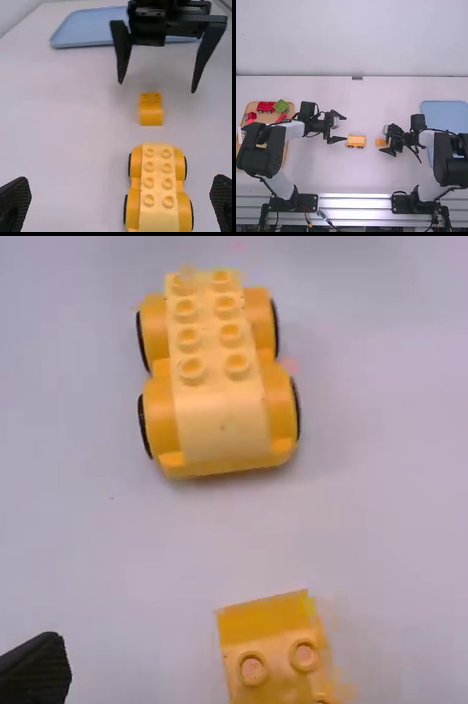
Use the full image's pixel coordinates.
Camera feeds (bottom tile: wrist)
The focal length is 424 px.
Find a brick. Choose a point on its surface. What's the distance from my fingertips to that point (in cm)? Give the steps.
Where the fingertips would meet: pixel (269, 653), depth ~ 9.5 cm
Brick: pixel (284, 671), depth ~ 11.6 cm
Ahead = object depth - fingertip depth = 11.6 - 9.5 = 2.1 cm
Right of the fingertips ~ 0.4 cm
Down from the fingertips ~ 1.2 cm
Total distance = sqrt(ahead**2 + right**2 + down**2) = sqrt(2.1**2 + 0.4**2 + 1.2**2) = 2.5 cm
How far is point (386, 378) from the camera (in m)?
0.201
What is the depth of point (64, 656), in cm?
9.5
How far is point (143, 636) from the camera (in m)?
0.146
